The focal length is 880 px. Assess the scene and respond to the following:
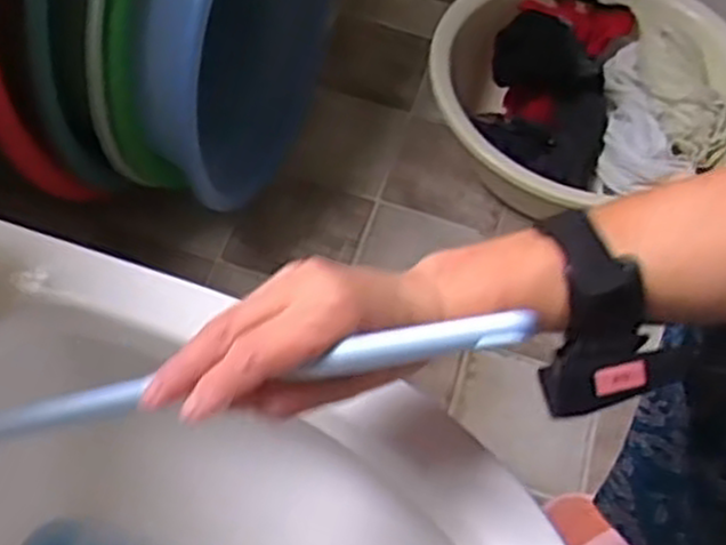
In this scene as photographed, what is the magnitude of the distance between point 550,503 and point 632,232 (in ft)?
1.696

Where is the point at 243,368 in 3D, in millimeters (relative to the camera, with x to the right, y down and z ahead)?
(-53, 42, 386)

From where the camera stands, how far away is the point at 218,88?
2.999ft

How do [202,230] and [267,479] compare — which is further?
[202,230]

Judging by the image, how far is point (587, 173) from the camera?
1098mm

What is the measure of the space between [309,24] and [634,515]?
1.969ft

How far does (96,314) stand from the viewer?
52.7 cm

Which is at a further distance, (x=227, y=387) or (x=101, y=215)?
(x=101, y=215)

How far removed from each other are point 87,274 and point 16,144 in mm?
348

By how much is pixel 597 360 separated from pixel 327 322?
0.497 feet

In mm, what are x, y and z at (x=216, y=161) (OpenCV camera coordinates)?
(-156, -117, 928)

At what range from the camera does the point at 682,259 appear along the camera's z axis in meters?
0.423

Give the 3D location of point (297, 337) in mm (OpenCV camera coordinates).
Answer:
(-29, 28, 381)

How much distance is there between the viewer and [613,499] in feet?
2.380

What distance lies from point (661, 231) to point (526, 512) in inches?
6.77

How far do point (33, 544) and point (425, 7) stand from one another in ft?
3.140

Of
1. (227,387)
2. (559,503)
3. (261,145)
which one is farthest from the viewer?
(261,145)

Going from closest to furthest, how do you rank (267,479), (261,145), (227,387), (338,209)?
(227,387) < (267,479) < (261,145) < (338,209)

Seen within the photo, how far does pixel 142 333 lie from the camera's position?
0.532 metres

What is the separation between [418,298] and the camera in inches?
16.91

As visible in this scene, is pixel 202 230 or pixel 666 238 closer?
pixel 666 238

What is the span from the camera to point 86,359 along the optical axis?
1.778 feet

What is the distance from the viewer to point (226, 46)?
35.78 inches
